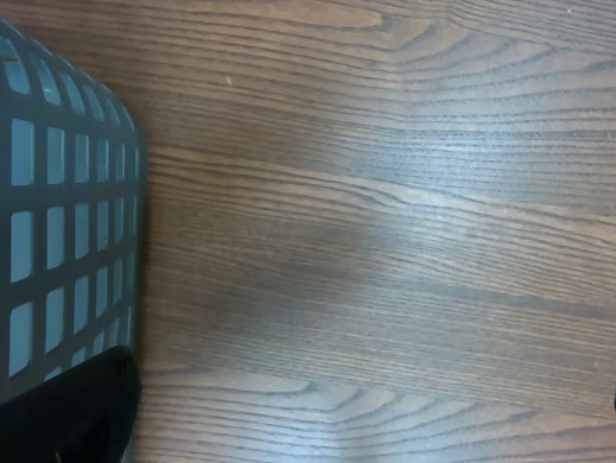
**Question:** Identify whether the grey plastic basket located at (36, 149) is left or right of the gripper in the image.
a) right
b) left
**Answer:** b)

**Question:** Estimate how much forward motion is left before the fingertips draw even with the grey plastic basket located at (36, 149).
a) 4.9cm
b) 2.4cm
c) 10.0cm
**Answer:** c)

